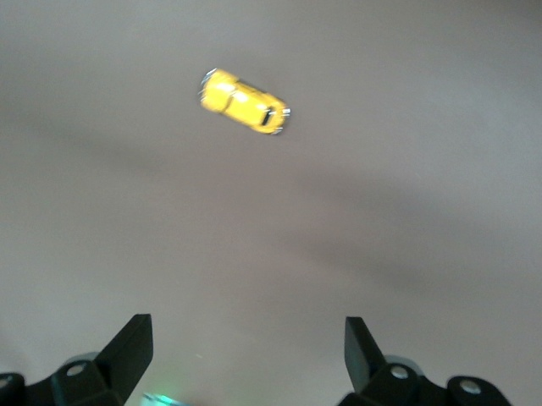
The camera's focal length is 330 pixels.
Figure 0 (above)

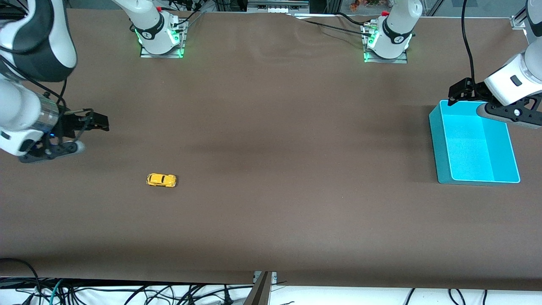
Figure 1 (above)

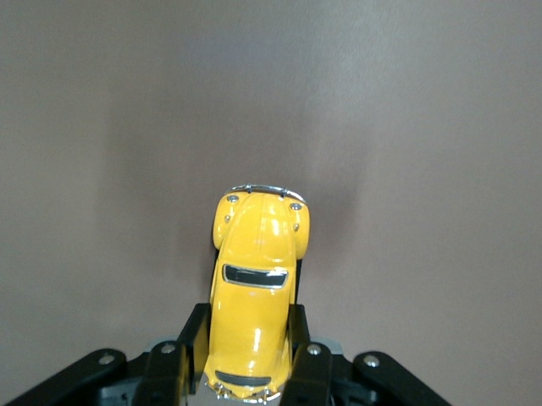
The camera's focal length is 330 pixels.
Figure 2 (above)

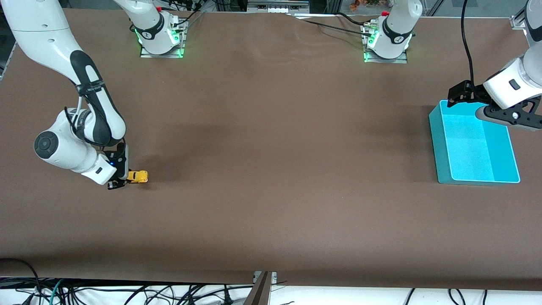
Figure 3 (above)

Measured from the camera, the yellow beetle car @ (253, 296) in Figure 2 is 143 mm away.
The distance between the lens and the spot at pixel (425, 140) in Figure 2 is 169 mm.
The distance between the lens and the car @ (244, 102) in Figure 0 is 395 mm.
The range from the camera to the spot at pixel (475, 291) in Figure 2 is 174 mm.
